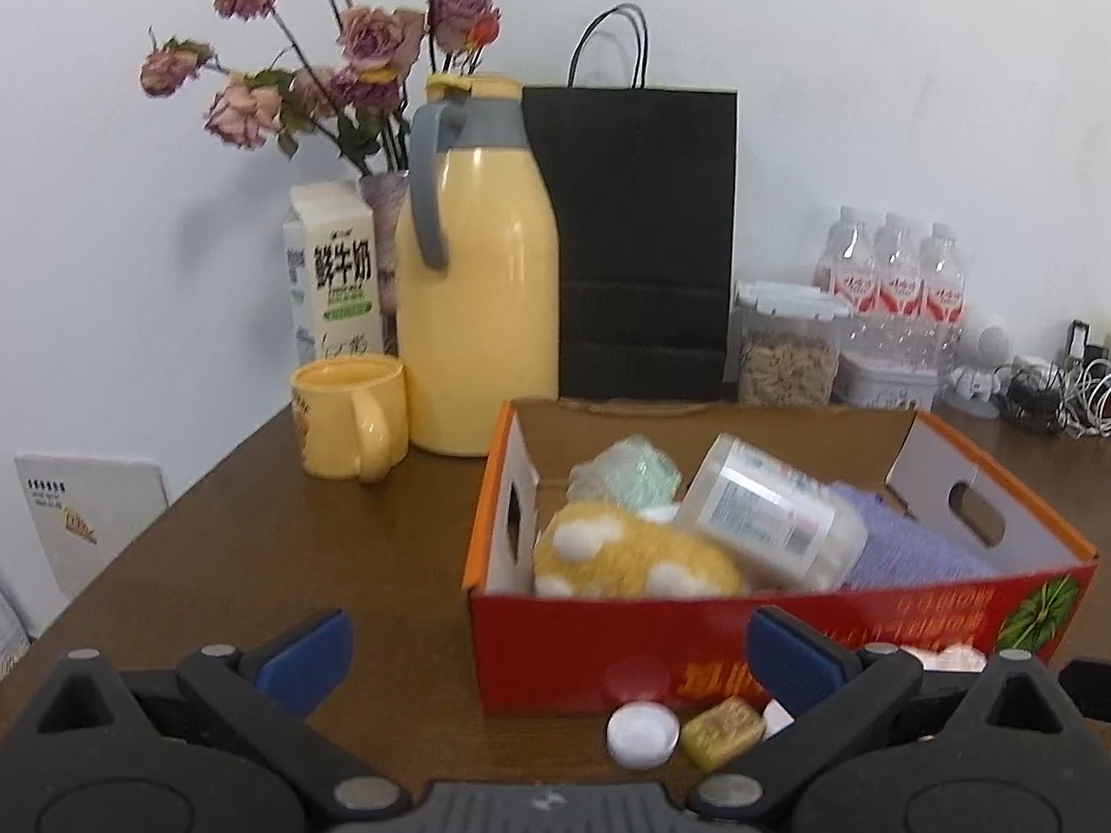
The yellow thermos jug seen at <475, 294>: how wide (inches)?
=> It's about 5.2 in across.
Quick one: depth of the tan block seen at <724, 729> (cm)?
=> Depth: 23.7 cm.
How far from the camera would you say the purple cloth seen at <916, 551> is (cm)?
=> Roughly 28.9 cm from the viewpoint.
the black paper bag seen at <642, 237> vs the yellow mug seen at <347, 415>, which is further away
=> The farther one is the black paper bag.
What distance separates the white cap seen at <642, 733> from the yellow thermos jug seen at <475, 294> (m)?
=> ~0.341 m
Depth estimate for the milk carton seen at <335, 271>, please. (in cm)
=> The milk carton seen at <335, 271> sits about 53.9 cm away.
